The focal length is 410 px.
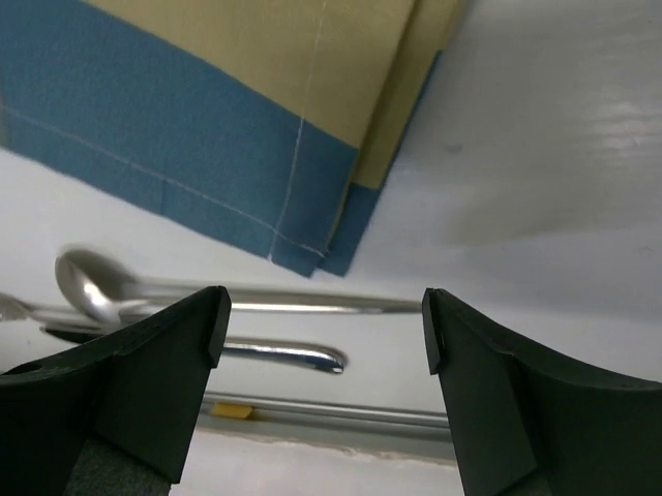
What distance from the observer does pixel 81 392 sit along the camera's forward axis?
0.071m

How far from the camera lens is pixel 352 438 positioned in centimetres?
28.1

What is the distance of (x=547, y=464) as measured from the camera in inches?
2.59

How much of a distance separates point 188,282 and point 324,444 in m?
0.158

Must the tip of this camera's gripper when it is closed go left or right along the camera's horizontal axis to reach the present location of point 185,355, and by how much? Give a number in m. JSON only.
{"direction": "left", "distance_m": 0.039}

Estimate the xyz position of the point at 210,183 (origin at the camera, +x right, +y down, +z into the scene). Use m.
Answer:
(-0.053, -0.025, 0.167)

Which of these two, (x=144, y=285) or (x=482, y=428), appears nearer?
(x=482, y=428)

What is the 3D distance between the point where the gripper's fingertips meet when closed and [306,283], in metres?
0.046

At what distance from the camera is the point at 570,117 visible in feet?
0.395

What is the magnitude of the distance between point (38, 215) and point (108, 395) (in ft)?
0.581

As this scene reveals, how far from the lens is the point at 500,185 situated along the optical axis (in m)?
0.140

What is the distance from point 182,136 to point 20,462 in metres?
0.122

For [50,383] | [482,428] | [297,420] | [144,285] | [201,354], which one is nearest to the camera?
[50,383]

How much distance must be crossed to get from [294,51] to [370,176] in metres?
0.049

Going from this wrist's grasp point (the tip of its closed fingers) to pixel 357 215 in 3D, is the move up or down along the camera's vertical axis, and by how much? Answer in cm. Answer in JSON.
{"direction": "up", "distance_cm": 3.1}

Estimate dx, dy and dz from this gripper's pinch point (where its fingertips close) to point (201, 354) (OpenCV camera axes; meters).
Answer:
(-0.039, 0.016, -0.020)

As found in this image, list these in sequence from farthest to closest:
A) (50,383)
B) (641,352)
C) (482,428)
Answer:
(641,352) > (482,428) > (50,383)

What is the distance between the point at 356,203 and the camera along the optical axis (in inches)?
6.18

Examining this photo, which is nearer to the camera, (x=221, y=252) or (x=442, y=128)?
(x=442, y=128)

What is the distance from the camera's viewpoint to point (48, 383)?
2.53 inches

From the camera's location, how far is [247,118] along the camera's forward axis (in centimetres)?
14.4

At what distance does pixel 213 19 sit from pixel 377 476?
301mm

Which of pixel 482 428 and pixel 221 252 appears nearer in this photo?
pixel 482 428

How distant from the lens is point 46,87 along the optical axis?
0.513 ft

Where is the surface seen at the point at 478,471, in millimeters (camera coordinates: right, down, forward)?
(33, 55, 97)

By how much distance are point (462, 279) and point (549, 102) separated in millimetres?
77

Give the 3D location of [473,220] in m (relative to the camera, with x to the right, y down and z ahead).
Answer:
(0.049, -0.009, 0.151)
